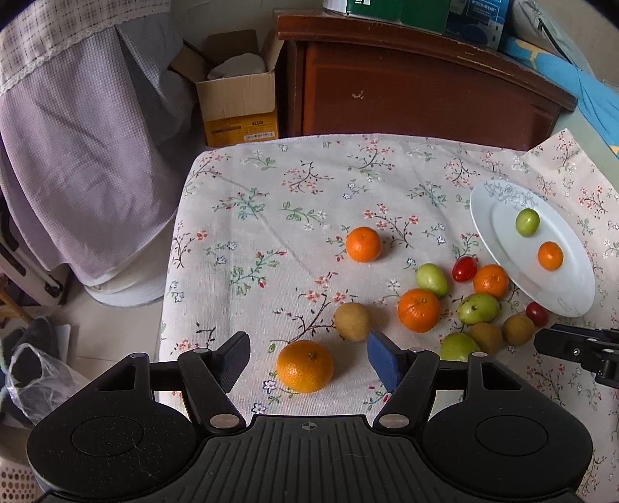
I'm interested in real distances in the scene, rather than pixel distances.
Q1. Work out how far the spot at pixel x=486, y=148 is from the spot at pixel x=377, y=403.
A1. approximately 421 mm

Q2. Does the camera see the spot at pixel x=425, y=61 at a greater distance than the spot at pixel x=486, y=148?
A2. no

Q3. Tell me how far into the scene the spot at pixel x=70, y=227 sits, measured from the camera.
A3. approximately 341 mm

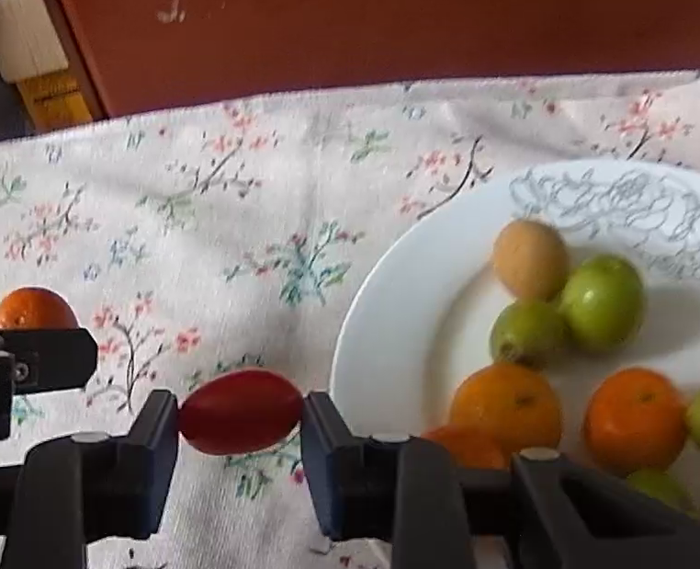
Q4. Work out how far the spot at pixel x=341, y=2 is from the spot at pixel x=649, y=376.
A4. approximately 219 mm

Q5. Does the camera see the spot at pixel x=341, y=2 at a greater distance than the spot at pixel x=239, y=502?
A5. yes

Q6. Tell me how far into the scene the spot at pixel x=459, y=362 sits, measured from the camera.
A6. approximately 229 mm

